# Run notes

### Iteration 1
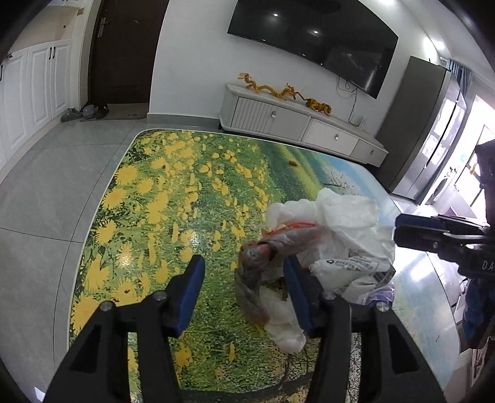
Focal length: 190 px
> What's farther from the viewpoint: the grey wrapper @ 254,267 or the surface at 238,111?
surface at 238,111

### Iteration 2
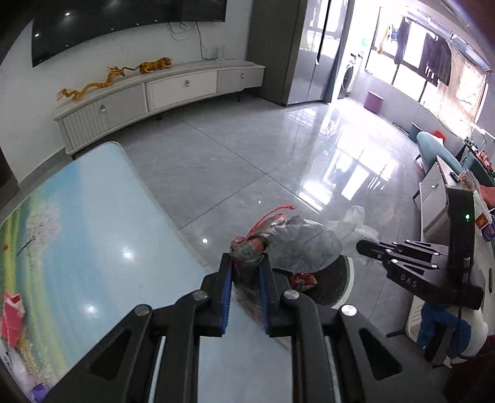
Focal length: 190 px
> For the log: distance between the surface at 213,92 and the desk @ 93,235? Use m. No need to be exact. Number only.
1.56
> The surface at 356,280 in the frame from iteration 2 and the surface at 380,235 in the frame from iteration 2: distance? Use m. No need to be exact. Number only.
0.34
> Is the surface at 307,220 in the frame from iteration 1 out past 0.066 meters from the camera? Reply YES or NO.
YES.
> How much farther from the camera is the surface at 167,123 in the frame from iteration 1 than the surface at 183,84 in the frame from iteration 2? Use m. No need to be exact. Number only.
0.25
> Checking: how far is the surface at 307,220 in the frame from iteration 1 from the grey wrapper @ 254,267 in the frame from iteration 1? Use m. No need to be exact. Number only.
0.06
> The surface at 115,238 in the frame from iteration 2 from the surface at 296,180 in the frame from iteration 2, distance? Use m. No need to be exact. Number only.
0.94
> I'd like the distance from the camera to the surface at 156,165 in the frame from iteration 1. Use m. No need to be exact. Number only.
0.24
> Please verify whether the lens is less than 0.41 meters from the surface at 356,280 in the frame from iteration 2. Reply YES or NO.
NO.
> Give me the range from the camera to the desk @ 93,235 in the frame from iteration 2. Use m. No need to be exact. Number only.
0.17
